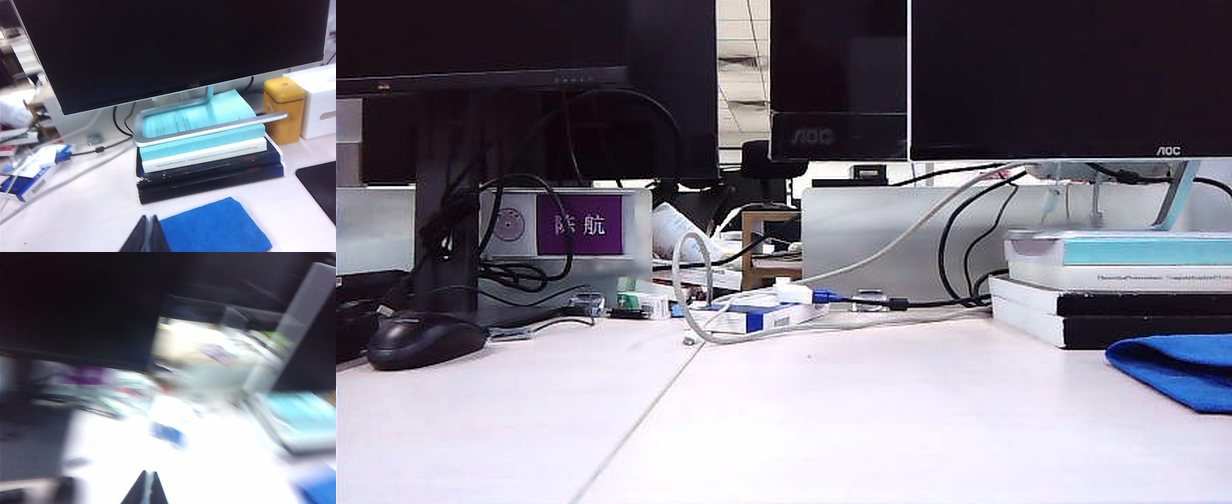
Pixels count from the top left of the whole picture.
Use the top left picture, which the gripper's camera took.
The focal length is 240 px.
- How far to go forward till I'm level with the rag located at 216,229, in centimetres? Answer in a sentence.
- Along where the gripper points, the separation between its tips and the rag located at 216,229 is 18.6 centimetres.
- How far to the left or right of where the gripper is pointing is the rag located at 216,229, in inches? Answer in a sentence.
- To line the gripper up with the rag located at 216,229, it needs to move 3.1 inches to the right.
